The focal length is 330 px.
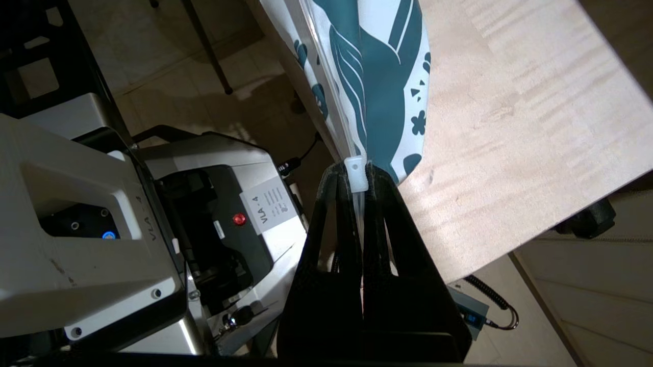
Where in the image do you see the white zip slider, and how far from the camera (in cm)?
(355, 172), 10.9 cm

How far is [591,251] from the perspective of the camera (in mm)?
655

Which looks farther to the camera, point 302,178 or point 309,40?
point 302,178

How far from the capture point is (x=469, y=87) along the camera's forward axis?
23.9cm

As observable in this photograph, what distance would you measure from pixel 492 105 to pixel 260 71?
37.09 inches

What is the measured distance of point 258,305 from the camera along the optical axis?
0.704 meters

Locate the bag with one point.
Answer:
(380, 77)

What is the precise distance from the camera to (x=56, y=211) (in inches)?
15.25

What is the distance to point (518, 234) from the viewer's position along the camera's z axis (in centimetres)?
22.3

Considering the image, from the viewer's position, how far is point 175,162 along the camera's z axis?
750 mm

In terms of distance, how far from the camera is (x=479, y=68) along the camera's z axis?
242mm

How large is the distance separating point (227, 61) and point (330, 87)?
1.071m

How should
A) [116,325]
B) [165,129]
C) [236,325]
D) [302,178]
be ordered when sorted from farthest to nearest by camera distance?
[302,178]
[165,129]
[236,325]
[116,325]

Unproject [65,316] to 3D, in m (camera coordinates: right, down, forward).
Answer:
(-0.255, 0.127, 0.311)

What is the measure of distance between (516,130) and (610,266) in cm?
60.2

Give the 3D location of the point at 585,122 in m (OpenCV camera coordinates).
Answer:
(0.185, -0.045, 0.236)

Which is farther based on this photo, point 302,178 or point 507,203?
point 302,178

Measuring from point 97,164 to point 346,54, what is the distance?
13.48 inches

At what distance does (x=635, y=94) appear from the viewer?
0.239 meters
